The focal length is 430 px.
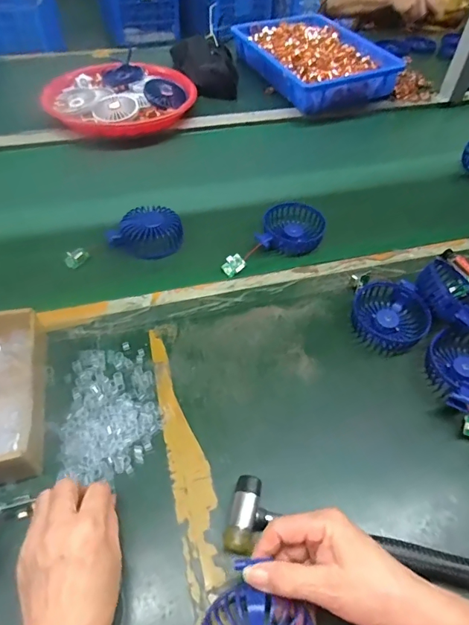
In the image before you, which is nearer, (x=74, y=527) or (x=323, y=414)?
(x=74, y=527)

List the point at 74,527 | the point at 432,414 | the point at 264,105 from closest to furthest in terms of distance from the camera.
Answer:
the point at 74,527, the point at 432,414, the point at 264,105

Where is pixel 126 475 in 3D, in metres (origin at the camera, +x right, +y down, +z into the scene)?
(-0.103, 0.155, 0.408)

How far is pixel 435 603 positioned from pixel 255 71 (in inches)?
39.21

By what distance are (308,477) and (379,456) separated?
0.08 metres

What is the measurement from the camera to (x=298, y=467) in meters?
0.41

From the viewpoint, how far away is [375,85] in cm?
86.1

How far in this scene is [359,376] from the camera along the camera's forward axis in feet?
1.60

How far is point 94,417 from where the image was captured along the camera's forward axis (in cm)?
43.4

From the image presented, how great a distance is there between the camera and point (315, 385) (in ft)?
1.56

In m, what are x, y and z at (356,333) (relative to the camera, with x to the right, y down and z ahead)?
(0.147, 0.026, 0.519)

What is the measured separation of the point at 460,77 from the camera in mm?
870

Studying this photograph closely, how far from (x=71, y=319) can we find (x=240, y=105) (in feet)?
2.10

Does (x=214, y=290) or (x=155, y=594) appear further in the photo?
(x=214, y=290)

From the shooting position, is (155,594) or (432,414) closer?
(155,594)

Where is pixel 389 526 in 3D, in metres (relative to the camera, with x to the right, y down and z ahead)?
(0.141, 0.195, 0.389)

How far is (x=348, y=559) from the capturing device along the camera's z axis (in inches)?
11.95

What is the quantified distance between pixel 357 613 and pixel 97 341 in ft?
1.18

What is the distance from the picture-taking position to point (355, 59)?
92.3 cm

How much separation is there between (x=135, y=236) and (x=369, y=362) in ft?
1.13

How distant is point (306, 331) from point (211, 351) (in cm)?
11.9

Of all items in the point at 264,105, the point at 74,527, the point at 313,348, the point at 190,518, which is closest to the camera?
the point at 74,527

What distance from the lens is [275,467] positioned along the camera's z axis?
16.23 inches
